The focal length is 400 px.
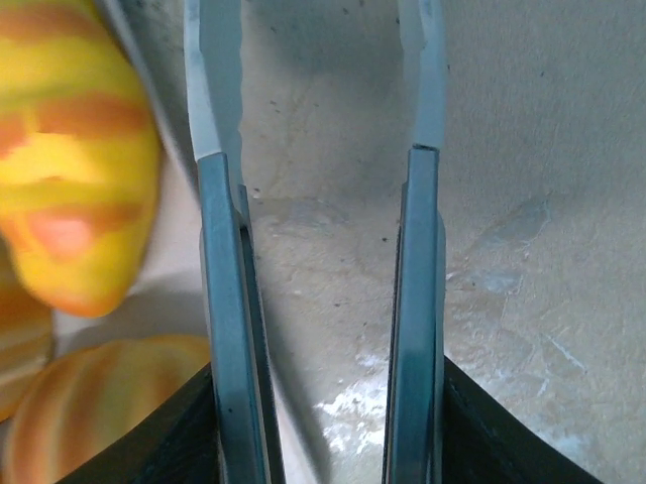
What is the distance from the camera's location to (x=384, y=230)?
5.93 inches

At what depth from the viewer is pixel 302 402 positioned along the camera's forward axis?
0.159 m

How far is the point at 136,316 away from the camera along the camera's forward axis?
0.159 metres

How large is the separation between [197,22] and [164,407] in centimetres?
7.8

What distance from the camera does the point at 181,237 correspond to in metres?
0.156

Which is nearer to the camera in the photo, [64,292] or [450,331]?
[64,292]

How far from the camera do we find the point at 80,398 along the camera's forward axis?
120mm

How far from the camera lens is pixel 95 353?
0.450ft

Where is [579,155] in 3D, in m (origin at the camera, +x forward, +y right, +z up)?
(0.143, 0.094, 0.031)

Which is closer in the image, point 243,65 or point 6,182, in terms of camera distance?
point 6,182

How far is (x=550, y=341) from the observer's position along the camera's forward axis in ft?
0.493

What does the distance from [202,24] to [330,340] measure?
11.5 cm

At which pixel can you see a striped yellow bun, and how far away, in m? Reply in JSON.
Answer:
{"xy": [72, 152], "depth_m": 0.117}

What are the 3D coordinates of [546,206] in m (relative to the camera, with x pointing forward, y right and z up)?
(0.146, 0.083, 0.012)

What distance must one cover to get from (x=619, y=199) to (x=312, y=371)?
0.133 m

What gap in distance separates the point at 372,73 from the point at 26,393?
0.170m

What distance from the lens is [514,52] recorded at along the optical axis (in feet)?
0.465

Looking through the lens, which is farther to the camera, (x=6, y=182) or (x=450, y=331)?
(x=450, y=331)
